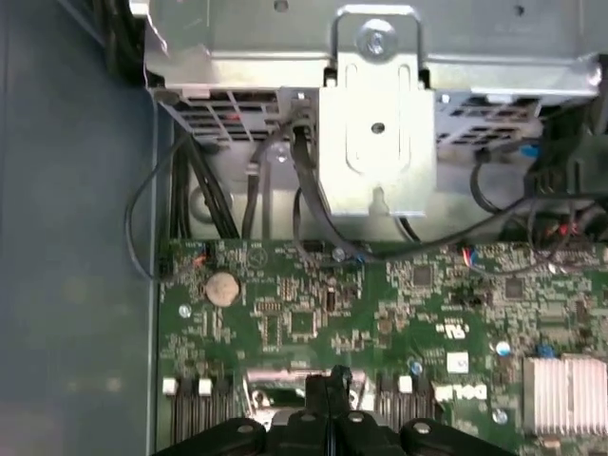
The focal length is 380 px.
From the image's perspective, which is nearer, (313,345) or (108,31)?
(108,31)

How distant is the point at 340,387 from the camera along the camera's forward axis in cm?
14.7

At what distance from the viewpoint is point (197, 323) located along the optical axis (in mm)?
234

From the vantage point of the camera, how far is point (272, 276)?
23.5cm

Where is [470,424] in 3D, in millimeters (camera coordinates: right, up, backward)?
(105, -119, -233)

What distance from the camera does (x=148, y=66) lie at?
0.157 meters

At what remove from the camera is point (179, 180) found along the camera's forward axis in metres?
0.252

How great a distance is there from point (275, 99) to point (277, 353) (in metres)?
0.150

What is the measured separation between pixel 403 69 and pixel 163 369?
213 mm

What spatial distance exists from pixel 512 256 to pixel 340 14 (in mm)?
178

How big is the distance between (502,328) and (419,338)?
0.174 ft

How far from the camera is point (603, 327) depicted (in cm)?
23.5

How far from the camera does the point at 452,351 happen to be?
23.5 cm

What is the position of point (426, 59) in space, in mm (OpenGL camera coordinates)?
(52, 73, -158)

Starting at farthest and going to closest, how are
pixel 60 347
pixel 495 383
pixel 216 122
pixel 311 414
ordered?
pixel 495 383
pixel 216 122
pixel 60 347
pixel 311 414

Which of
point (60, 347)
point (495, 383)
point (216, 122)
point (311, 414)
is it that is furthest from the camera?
point (495, 383)

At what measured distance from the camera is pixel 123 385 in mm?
194

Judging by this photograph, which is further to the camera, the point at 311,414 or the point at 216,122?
the point at 216,122

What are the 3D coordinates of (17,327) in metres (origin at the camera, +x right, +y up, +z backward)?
(-0.093, -0.031, -0.122)

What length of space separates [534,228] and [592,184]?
81 millimetres

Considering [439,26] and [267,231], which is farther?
[267,231]

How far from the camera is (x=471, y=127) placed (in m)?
0.210
